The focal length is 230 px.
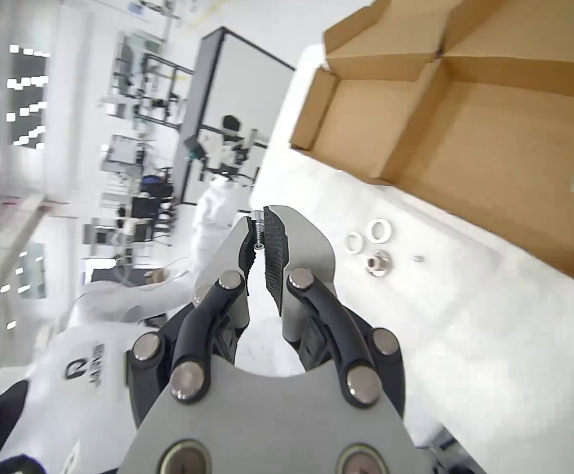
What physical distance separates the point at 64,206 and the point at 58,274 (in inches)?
62.55

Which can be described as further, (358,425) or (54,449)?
(54,449)

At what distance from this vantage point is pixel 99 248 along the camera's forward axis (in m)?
4.828

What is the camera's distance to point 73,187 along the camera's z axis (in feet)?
16.563

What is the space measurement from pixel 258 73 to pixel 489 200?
0.981 meters

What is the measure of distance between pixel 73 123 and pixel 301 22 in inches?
209.14

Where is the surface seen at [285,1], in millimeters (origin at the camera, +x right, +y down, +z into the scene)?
(-19, -2391, 2114)

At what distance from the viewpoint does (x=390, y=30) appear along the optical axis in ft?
1.624

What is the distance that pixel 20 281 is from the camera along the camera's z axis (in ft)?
15.336

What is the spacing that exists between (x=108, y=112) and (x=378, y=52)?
6.181 m

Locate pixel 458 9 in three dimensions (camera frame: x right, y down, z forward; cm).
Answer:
(25.9, -34.0, 30.3)

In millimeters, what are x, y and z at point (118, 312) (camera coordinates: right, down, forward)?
(-396, 177, 531)

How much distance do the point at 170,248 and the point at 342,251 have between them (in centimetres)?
421.5

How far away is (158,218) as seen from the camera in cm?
377.9

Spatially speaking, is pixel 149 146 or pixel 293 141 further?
pixel 149 146

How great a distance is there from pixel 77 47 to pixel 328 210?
6.361 meters

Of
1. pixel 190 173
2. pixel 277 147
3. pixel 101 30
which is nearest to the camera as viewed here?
pixel 277 147

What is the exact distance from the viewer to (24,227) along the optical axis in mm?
4559

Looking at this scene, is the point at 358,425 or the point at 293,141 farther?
the point at 293,141

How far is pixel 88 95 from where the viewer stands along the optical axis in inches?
169.32

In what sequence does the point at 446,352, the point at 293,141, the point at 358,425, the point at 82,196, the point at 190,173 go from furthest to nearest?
the point at 82,196 → the point at 190,173 → the point at 293,141 → the point at 446,352 → the point at 358,425

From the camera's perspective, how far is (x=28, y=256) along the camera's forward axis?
15.317 ft

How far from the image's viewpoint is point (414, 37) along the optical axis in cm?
41.5
